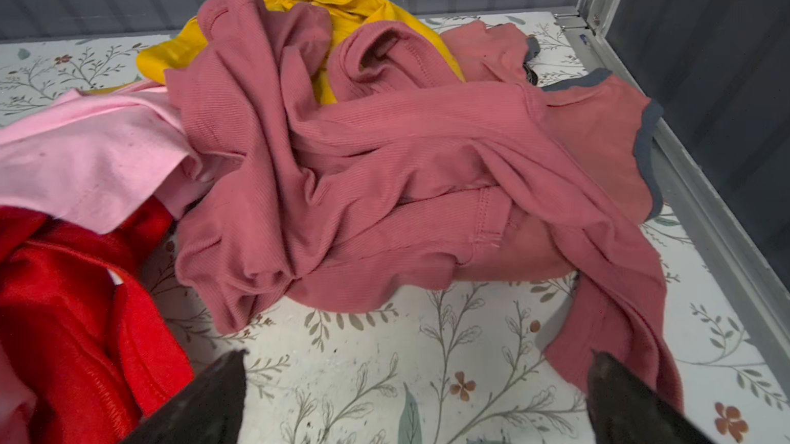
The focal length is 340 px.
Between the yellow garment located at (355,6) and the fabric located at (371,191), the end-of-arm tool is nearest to the fabric.
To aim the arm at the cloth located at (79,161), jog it 185 mm left and 7 mm up.
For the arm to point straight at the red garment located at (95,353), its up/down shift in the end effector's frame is 75 mm down.
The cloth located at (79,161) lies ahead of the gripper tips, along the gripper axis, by 113 mm.
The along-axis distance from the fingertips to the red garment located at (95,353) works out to 64 mm.
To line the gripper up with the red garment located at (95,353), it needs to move 170 mm left.
